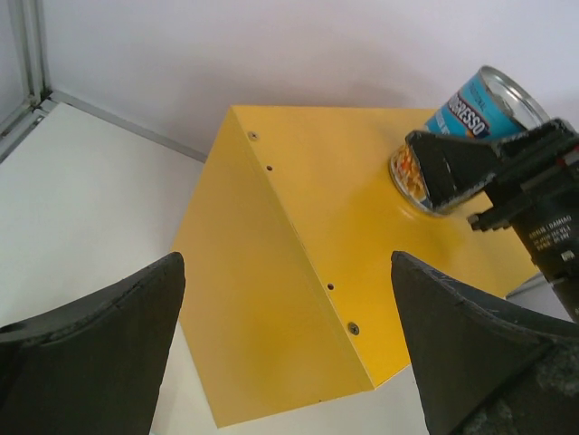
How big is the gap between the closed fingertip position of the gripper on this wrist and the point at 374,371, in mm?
120

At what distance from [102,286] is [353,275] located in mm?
405

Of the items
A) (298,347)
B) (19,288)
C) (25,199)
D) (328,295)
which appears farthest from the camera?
(25,199)

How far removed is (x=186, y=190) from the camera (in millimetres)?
654

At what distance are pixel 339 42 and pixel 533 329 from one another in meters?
0.527

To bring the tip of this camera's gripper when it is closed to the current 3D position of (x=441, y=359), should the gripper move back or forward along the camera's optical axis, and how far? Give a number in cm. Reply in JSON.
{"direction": "back", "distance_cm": 5.0}

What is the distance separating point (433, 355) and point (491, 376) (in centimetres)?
3.1

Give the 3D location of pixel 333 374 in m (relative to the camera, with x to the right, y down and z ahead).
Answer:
(0.029, 0.110, 0.247)

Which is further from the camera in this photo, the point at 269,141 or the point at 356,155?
the point at 356,155

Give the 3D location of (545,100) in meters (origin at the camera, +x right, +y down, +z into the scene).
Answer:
(0.394, -0.183, 0.540)

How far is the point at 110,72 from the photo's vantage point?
0.609 metres

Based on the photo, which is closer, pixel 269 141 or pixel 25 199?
pixel 269 141

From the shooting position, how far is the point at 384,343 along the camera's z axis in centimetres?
23.6

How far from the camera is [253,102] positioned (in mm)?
614

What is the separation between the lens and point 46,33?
0.568 m

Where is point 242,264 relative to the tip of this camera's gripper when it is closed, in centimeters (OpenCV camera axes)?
(-4.4, 2.4, 17.8)

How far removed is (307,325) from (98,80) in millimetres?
606

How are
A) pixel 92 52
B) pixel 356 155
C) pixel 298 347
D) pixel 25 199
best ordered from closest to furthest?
pixel 298 347 → pixel 356 155 → pixel 25 199 → pixel 92 52

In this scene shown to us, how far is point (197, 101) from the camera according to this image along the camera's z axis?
62.8 centimetres

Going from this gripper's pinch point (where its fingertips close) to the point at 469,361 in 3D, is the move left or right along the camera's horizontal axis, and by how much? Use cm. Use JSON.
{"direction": "right", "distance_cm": 4.5}

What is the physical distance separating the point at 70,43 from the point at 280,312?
589mm

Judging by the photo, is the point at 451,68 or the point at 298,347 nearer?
the point at 298,347

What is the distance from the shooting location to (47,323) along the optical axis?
0.078m

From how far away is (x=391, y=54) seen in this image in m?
0.519

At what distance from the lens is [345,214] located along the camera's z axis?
286 mm

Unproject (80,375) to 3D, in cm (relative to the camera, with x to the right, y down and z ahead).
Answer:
(-4.6, 3.4, 7.6)

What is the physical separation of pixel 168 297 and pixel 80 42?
0.623 m
